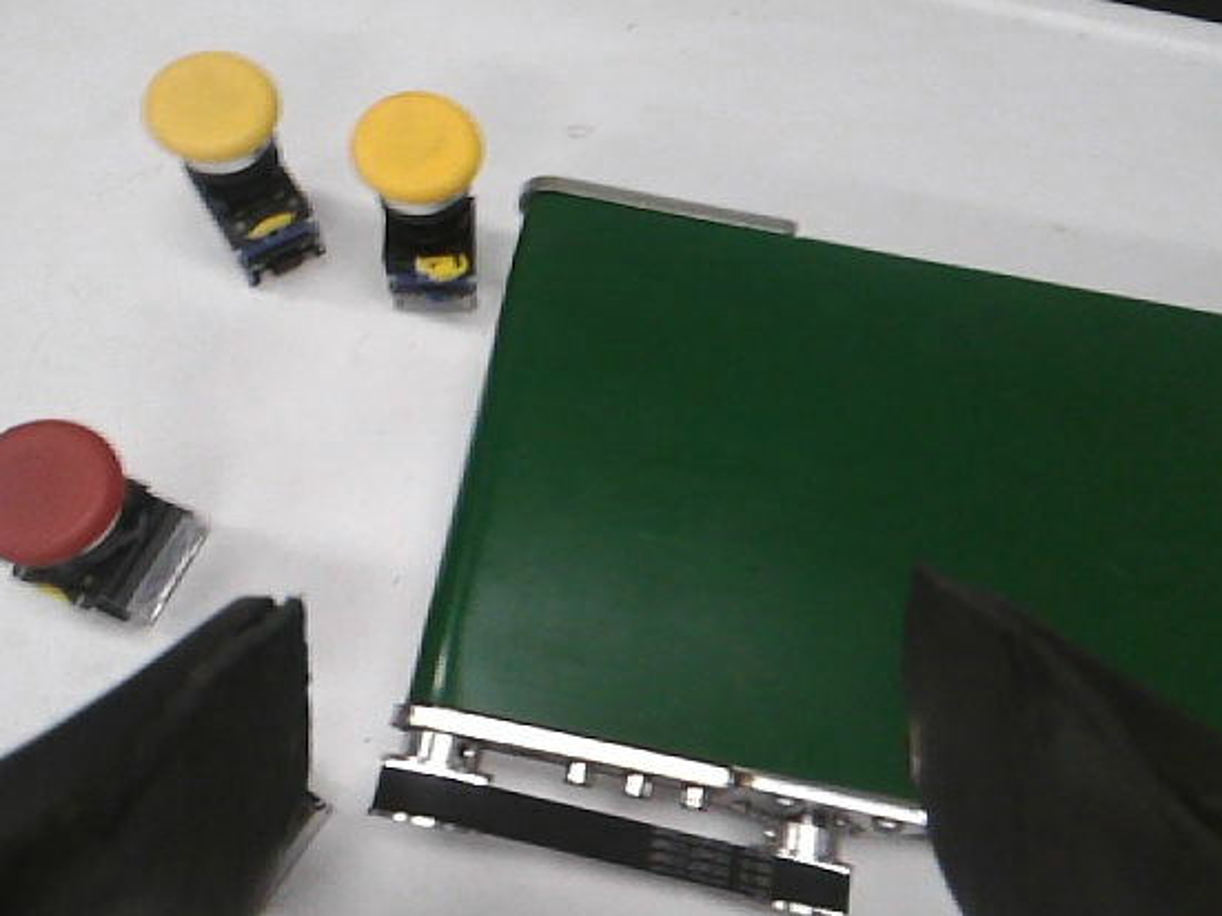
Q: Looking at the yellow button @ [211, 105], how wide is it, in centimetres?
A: 3.6 cm
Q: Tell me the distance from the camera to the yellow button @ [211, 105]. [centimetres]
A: 31.1 cm
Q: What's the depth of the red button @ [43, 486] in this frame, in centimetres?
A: 26.7 cm
